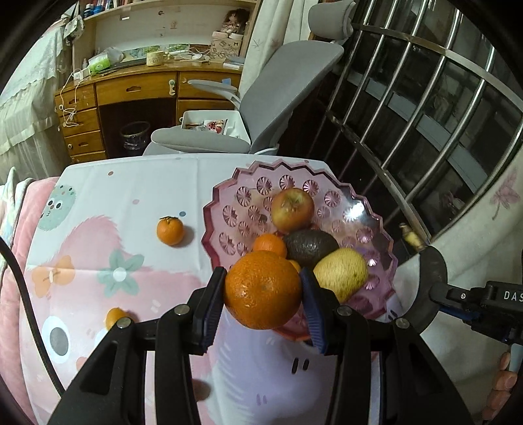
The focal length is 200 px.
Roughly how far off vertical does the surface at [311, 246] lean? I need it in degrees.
64
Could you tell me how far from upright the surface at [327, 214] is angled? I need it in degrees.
55
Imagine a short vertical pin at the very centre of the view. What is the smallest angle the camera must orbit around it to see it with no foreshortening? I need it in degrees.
48
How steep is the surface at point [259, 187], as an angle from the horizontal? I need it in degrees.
44
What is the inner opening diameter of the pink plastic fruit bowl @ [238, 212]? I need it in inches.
10.1
